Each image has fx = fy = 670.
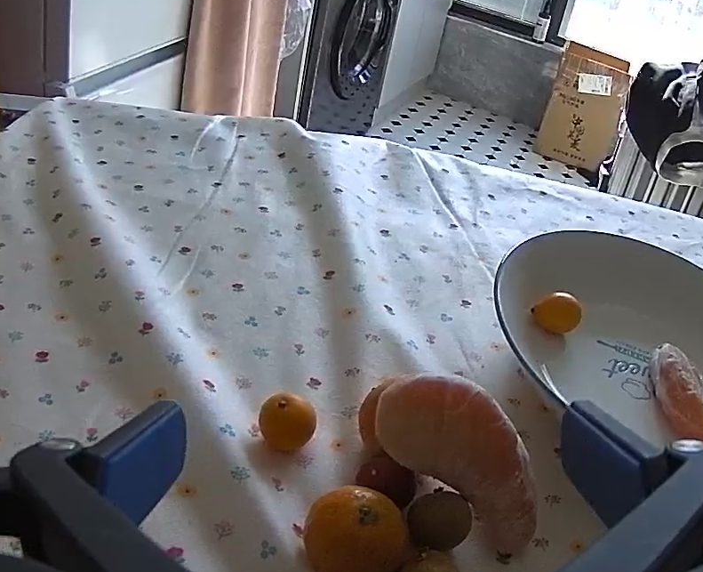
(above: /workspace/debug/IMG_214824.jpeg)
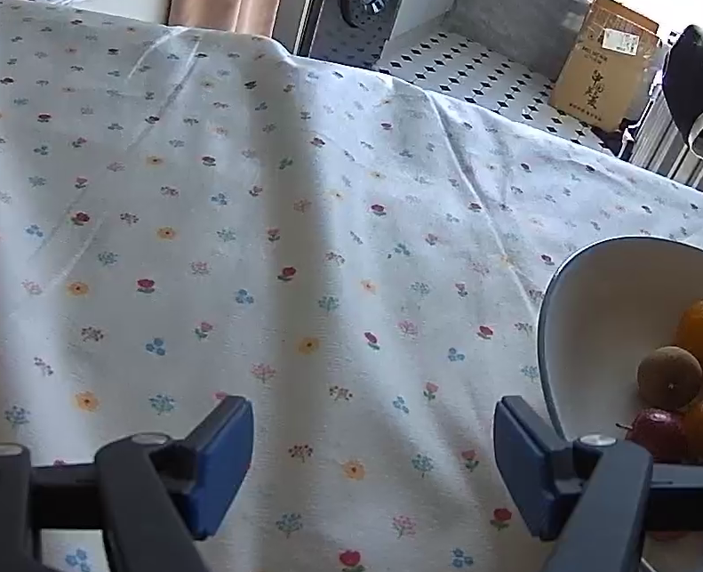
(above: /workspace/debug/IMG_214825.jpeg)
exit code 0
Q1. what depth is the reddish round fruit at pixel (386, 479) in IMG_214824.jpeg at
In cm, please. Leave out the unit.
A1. 25.6

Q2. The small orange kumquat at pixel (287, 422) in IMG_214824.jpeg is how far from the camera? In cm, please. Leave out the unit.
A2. 27.7

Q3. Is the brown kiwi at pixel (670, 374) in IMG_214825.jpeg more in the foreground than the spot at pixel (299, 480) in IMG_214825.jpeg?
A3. Nope.

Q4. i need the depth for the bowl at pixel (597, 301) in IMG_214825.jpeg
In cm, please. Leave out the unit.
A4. 25.9

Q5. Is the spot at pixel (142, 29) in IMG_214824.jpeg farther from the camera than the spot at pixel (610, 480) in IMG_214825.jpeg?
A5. Yep.

